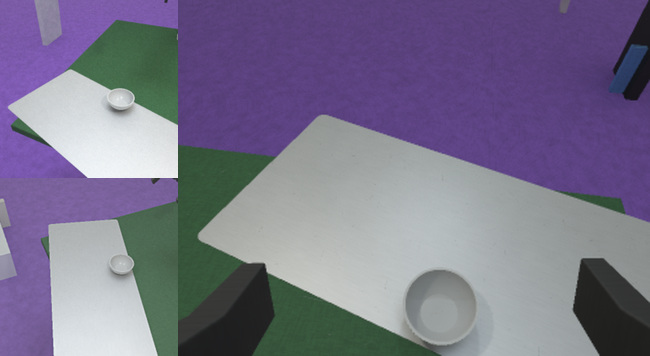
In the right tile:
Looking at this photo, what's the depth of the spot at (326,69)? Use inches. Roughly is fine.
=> The camera is 94 inches from the spot at (326,69).
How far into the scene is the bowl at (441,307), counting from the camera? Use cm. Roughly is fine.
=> Looks like 42 centimetres.
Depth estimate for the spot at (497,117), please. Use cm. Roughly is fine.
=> 208 centimetres from the camera.
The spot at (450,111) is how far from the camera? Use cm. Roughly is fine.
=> It's roughly 212 centimetres from the lens.
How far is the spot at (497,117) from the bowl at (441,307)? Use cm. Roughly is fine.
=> Somewhere around 182 centimetres.
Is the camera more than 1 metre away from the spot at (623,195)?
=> Yes
